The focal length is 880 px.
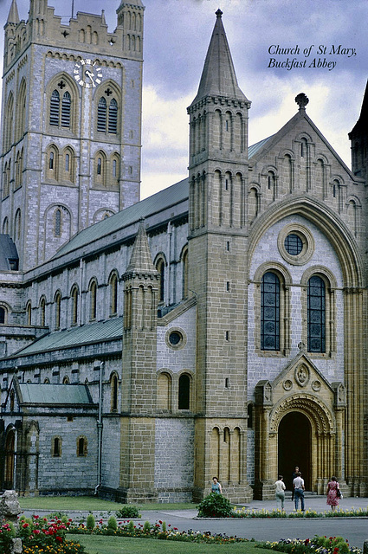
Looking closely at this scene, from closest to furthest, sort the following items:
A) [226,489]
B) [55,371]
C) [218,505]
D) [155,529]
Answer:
[155,529], [218,505], [226,489], [55,371]

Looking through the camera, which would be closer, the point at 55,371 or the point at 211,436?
the point at 211,436

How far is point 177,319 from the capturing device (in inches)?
1805

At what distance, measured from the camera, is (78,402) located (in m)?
50.9

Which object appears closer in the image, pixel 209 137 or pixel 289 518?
pixel 289 518

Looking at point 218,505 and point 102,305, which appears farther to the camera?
point 102,305

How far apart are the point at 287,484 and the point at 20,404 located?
616 inches

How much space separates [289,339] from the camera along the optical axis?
48.5 metres

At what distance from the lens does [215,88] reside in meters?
47.1

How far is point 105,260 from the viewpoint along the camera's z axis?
63.7 meters

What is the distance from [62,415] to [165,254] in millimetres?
11782

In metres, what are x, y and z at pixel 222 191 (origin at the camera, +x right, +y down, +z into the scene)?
(2.02, -4.52, 46.62)

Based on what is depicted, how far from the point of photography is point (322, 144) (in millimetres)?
50500

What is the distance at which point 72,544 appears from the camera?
2317 centimetres

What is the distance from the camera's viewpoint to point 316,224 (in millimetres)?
50500

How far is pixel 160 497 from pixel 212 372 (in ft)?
22.2

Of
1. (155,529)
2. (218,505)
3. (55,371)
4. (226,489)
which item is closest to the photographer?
(155,529)

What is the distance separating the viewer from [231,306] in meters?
46.1

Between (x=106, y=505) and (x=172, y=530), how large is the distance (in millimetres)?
13243

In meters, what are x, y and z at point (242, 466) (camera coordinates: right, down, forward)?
(2.97, 9.70, 45.12)

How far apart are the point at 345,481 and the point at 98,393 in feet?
48.2

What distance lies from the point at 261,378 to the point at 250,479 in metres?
5.35

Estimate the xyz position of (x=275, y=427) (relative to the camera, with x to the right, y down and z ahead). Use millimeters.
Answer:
(4872, 7974, 46719)
